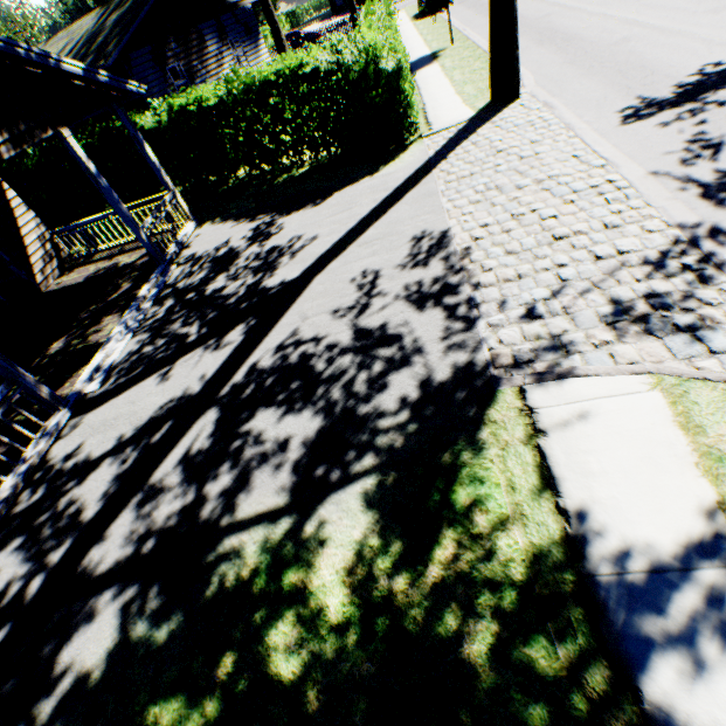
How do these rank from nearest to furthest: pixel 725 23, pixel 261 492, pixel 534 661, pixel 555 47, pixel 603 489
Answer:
pixel 534 661 < pixel 603 489 < pixel 261 492 < pixel 725 23 < pixel 555 47

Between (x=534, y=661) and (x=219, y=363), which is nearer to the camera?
(x=534, y=661)

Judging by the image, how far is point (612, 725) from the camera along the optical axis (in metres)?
2.62

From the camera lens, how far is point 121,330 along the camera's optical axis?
846 centimetres

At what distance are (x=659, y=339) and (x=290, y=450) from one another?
15.9ft

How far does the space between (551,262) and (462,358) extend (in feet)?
7.67

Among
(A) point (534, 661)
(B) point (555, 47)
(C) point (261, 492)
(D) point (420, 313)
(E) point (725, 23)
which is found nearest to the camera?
(A) point (534, 661)

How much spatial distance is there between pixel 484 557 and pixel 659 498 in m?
1.67

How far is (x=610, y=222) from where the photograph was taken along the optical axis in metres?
6.28

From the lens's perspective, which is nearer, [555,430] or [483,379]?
[555,430]

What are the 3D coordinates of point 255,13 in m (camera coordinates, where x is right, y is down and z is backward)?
(-18.30, -59.38, -63.46)

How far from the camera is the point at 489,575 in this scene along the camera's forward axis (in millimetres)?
3487

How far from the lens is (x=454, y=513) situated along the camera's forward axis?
12.9ft

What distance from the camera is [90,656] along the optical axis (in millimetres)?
4012

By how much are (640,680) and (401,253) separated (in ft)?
22.2

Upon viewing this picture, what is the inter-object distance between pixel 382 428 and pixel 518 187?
6195 millimetres

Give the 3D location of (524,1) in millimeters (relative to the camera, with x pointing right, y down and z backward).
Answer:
(9295, -20833, -21721)

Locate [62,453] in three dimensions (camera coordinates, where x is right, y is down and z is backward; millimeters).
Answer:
(-5226, 1566, -6442)

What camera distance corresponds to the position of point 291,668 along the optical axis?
11.3ft

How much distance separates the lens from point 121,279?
10.7 m

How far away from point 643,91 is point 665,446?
10142 mm

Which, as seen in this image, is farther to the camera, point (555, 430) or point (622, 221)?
point (622, 221)

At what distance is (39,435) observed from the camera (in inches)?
259
